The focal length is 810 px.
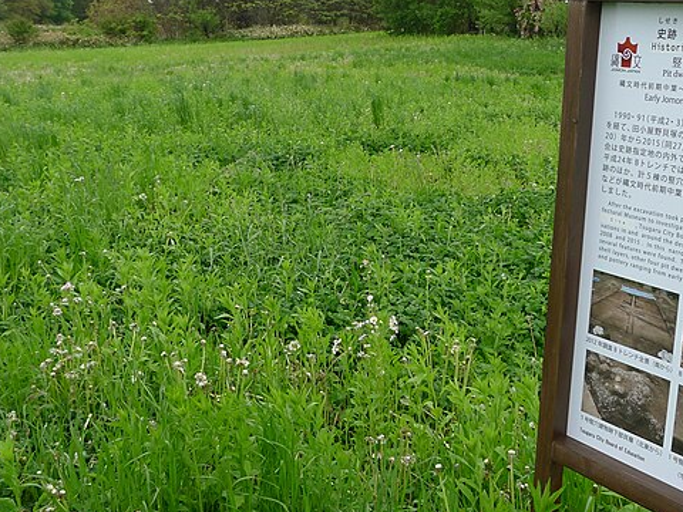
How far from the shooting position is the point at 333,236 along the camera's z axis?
6.71m

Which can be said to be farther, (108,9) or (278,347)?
(108,9)

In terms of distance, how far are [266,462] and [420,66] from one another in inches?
751

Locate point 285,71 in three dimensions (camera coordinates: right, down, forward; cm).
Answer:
(-134, -444, 1950)

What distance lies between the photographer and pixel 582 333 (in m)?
2.86

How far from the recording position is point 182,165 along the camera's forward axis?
8988 mm

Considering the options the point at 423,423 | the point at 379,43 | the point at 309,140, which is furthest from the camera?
the point at 379,43

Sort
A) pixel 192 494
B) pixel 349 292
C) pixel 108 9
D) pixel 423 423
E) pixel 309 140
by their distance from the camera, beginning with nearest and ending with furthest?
pixel 192 494, pixel 423 423, pixel 349 292, pixel 309 140, pixel 108 9

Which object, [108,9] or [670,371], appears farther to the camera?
[108,9]

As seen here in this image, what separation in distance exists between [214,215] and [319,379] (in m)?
3.15

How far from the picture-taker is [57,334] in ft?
15.0

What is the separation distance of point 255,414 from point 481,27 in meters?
45.2

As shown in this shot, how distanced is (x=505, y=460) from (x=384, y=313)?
79.0 inches

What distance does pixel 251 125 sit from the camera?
1171 centimetres

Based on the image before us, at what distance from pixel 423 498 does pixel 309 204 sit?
4.79 metres

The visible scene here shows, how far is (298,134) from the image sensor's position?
1107 cm

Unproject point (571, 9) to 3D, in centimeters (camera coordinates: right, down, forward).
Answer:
(77, -83, 265)

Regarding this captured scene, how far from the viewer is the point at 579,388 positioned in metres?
2.90

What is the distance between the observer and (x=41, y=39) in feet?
149

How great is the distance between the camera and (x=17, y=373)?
4.31m

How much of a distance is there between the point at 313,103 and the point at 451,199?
5970 millimetres

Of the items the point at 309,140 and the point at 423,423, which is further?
the point at 309,140

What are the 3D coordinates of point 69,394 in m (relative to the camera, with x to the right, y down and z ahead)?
(-1.37, 0.70, 4.22)
